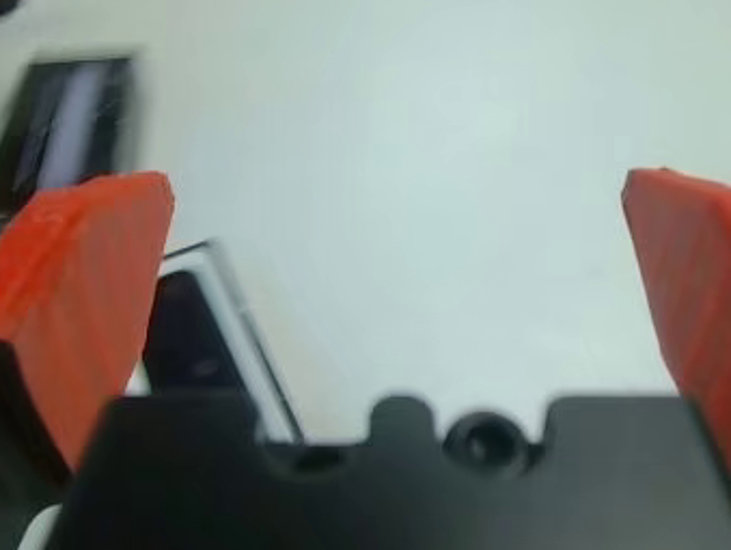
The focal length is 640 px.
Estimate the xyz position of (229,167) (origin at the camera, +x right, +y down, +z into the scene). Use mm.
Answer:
(-63, -50, 301)

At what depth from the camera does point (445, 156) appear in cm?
30.8

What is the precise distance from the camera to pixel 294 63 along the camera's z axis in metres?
0.350

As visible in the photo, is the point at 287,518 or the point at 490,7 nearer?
the point at 287,518

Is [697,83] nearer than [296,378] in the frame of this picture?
No

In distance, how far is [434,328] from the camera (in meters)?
0.248

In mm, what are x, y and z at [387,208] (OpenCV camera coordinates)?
(10, -30, 286)

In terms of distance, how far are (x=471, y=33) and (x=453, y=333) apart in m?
0.208

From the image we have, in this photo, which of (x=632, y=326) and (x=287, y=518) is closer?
(x=287, y=518)

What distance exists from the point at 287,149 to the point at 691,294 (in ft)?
0.779

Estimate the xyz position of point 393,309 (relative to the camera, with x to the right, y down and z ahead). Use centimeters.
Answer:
(1.1, 1.3, 25.3)

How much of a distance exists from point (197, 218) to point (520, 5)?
248 millimetres

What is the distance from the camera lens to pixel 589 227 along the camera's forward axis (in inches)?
11.03

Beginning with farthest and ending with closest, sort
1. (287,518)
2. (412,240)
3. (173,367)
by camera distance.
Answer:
(412,240)
(173,367)
(287,518)

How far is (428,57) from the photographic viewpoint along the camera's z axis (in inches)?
13.99

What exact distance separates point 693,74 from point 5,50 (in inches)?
15.02

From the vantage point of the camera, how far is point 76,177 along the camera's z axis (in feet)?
0.855

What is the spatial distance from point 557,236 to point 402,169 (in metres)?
0.078

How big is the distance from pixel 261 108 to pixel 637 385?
0.715ft

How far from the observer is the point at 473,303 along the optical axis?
0.256m

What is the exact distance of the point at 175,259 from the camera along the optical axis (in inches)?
9.66

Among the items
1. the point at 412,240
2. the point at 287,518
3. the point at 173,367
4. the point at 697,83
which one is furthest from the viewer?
the point at 697,83

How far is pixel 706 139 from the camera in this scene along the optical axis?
1.043ft
